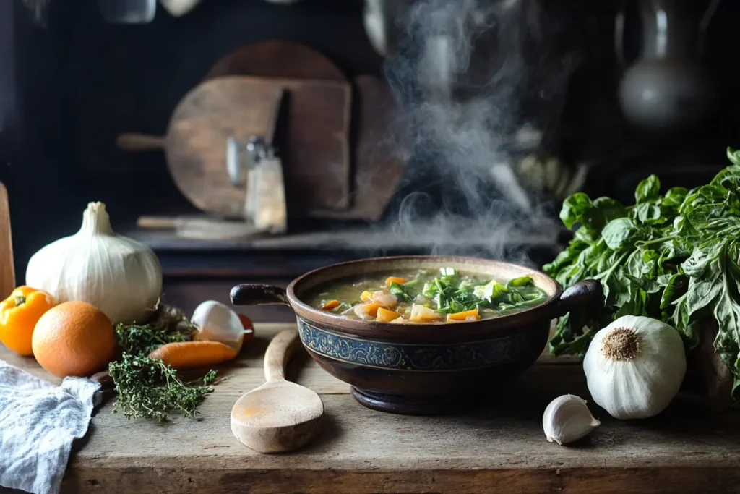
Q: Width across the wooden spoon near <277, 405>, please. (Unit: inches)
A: 2.7
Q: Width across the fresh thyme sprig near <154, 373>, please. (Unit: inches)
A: 3.5
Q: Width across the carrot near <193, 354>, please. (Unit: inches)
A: 0.9
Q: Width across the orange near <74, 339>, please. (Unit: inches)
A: 2.9
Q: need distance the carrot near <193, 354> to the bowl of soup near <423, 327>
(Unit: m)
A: 0.258
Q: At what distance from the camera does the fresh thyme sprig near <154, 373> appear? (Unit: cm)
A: 97.4
